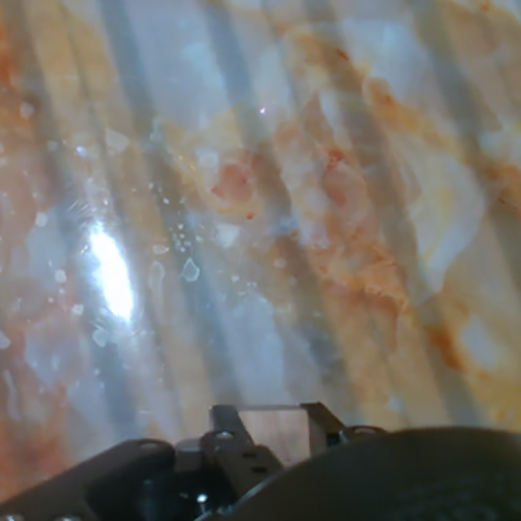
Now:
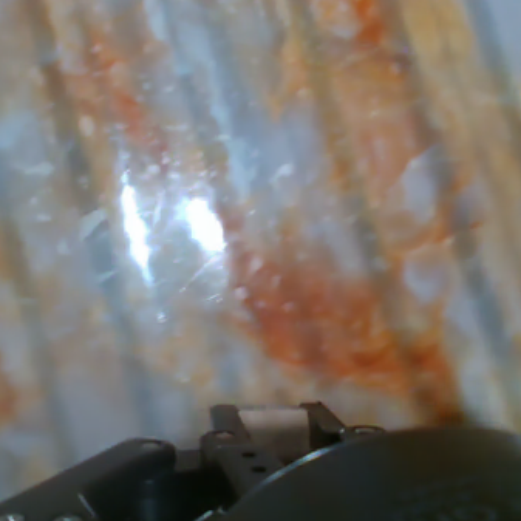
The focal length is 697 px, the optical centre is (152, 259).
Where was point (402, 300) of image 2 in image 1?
[22, 384]
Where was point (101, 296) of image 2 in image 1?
out of view
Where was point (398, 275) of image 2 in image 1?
[19, 354]
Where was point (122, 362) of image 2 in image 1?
out of view
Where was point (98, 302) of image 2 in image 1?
out of view
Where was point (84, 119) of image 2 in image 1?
out of view
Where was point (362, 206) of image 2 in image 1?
out of view
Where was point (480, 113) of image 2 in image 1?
[119, 160]
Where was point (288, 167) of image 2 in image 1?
out of view
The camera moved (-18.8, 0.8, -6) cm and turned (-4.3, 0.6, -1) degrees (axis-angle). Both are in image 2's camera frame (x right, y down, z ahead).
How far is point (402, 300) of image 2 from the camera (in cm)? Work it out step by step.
Match in image 1: (22, 384)
Lens distortion: small
With the camera's turn undone = (22, 384) rotated by (4.3, -0.6, 1) degrees = (14, 329)
Shift in x = 14 - 402 = -388 px
Pixels from centre = 14 - 152 = -138 px
Depth = (focal length * move right - pixels from centre * move ahead) / shift = (697 * (-18.8) - (-138) * (-6)) / (-388) = (-13103.6 - 828) / (-388) = -13931.6 / (-388) = 35.9 cm
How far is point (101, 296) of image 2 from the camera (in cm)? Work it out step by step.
Match in image 1: out of view, so can't triangulate
Depth by eye ~ 36.9 cm
